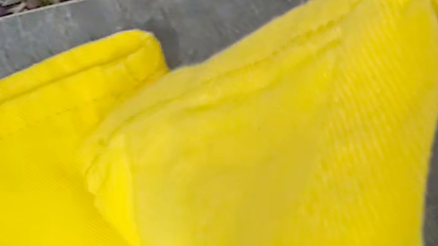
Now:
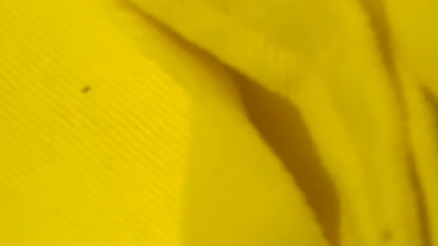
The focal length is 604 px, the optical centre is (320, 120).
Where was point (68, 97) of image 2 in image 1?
[14, 234]
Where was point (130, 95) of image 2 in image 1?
[40, 231]
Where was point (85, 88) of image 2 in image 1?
[21, 230]
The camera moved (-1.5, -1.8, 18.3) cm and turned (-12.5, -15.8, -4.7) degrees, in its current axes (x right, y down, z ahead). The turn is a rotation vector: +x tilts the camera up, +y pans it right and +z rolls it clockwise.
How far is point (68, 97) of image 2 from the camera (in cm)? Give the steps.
Same point in image 1: (14, 234)
Lens distortion: small, but non-square pixels can throw off triangulation
Depth by eye ≈ 9.5 cm
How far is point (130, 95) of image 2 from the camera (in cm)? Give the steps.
Same point in image 1: (40, 231)
Lens distortion: small, but non-square pixels can throw off triangulation
Depth by eye ≈ 9.3 cm
